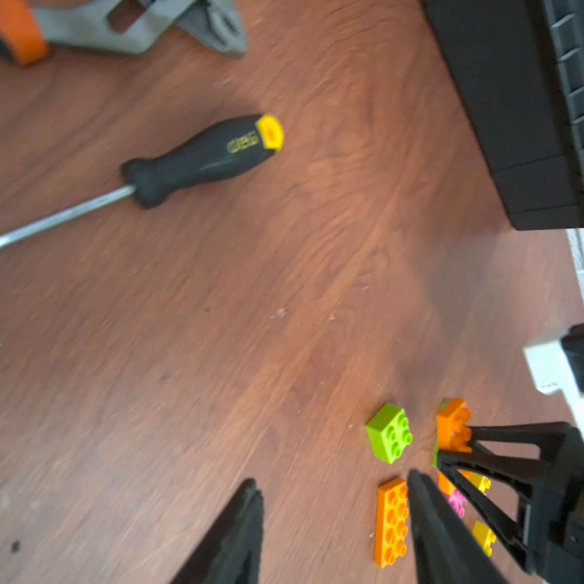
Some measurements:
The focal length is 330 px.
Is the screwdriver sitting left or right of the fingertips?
left
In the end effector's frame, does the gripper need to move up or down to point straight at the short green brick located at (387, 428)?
down
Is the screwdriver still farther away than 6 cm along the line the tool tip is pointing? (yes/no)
yes
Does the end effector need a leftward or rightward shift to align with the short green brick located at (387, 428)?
right
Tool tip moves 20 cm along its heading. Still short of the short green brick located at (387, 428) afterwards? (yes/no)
no
